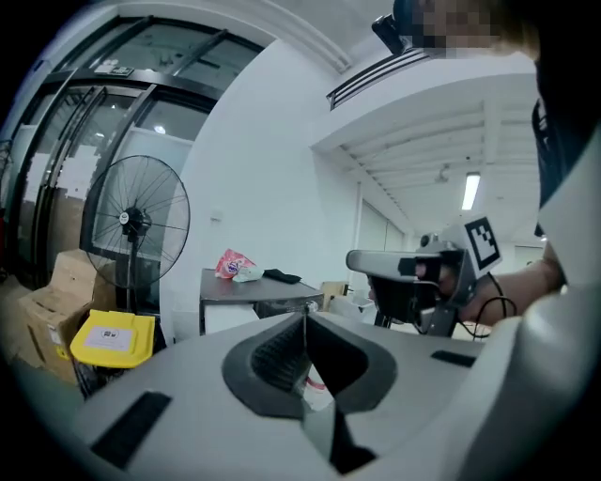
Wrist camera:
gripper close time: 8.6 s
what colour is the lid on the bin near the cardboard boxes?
yellow

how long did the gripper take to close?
it took 8.6 seconds to close.

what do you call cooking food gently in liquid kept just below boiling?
simmering

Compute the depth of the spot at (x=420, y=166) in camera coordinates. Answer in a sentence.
The depth at the spot at (x=420, y=166) is 1.76 meters.

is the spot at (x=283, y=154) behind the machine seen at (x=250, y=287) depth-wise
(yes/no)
yes

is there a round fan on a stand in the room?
yes, there's a black one by the glass doors.

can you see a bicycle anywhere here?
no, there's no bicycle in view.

